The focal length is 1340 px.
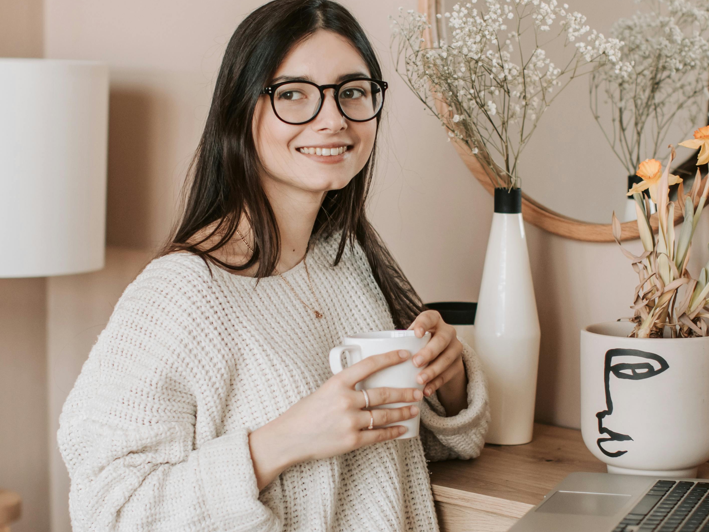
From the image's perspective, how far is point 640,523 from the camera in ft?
4.44

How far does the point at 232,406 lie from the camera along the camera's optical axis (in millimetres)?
1522

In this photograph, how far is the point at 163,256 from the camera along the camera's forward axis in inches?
62.7

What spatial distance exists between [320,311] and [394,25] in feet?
2.02

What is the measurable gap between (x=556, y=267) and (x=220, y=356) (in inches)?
24.6

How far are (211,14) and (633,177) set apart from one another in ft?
2.88

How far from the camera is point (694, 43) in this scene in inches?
69.4

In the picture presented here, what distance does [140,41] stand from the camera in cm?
245

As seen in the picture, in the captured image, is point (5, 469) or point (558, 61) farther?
point (5, 469)

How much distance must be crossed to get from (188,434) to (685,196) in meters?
0.72

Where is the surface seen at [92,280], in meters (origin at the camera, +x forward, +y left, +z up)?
(2.59, 0.50, -0.03)

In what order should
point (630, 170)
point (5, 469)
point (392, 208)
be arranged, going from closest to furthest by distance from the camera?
point (630, 170) < point (392, 208) < point (5, 469)

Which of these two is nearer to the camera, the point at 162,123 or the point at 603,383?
the point at 603,383

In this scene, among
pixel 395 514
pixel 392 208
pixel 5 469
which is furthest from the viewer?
pixel 5 469

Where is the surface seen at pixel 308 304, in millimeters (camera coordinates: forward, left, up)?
(1641, 56, -47)

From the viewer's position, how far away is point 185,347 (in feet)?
4.87

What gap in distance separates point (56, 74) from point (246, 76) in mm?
612

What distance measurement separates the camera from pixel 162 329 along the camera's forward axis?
149 cm

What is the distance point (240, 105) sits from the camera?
1607mm

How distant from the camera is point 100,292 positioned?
258 centimetres

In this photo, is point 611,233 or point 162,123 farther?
point 162,123

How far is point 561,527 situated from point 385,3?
40.1 inches

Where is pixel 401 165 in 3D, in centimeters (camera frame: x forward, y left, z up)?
(213, -8, 16)
